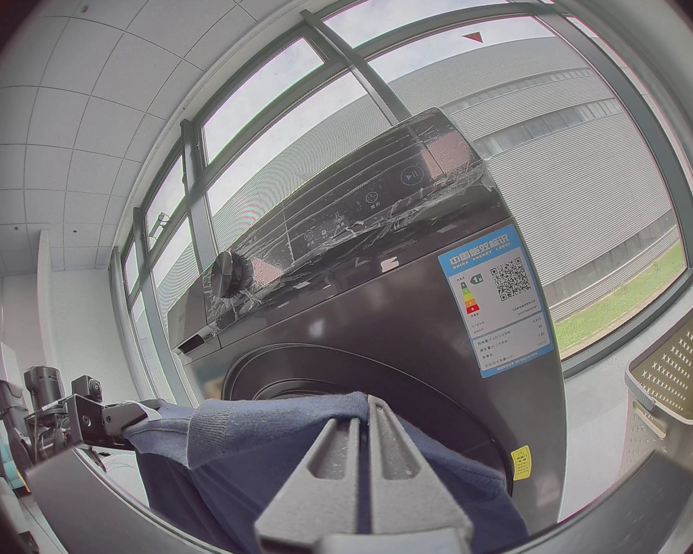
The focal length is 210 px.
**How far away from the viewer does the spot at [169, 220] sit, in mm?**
Approx. 1678 mm.

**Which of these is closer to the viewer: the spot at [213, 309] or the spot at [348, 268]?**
The spot at [348, 268].

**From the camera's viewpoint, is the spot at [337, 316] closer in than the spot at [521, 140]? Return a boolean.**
True

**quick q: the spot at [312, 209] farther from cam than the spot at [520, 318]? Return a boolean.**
True

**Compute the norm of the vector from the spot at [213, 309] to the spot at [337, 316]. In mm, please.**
Approx. 193 mm.

